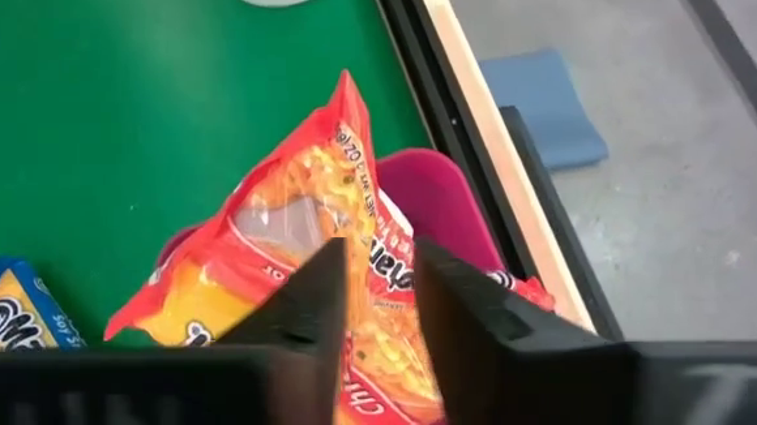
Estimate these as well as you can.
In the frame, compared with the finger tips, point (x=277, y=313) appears lower.
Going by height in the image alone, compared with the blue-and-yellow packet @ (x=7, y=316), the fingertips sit higher.
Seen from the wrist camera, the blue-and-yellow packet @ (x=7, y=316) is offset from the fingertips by 183 millimetres left.
